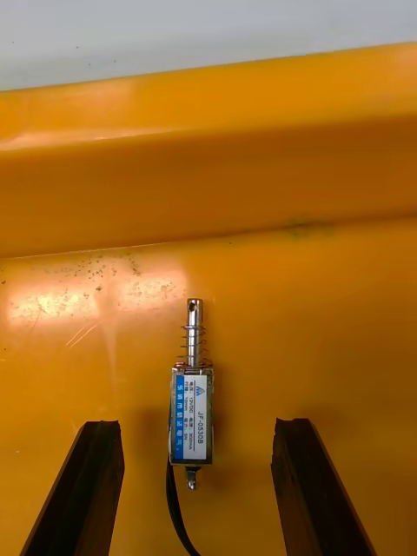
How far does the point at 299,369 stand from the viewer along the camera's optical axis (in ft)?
0.40

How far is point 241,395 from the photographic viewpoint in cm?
12.2

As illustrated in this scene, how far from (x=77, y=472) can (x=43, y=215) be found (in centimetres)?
6.9

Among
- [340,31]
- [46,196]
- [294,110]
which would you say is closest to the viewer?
[294,110]

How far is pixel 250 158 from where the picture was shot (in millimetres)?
79

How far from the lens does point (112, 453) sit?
0.294ft

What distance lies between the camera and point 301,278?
0.420 ft

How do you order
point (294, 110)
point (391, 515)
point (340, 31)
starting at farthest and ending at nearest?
point (340, 31) → point (391, 515) → point (294, 110)

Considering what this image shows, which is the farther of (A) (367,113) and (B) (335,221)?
(B) (335,221)

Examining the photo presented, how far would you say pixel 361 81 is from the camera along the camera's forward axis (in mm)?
67

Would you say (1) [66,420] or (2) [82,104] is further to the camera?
(1) [66,420]

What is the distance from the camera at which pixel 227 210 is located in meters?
0.11

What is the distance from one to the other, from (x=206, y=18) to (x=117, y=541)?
0.21m

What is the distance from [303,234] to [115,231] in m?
0.07

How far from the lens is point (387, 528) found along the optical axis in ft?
0.37

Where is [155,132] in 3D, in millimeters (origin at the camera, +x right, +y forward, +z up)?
(-9, 69, 28)

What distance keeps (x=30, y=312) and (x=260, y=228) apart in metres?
0.09

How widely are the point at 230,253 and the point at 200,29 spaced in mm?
106

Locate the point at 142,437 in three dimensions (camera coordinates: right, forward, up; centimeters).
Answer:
(-2.1, 12.2, -6.0)

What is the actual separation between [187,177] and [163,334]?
0.209 feet

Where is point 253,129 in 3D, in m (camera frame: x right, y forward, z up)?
(0.011, 0.069, 0.028)

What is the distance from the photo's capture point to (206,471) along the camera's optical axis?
0.390 ft

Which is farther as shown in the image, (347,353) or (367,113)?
(347,353)
